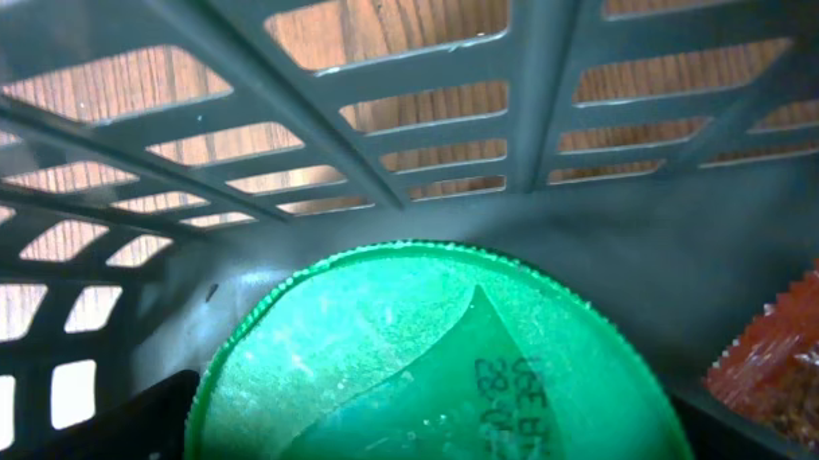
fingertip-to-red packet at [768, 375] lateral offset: 4 inches to the right.
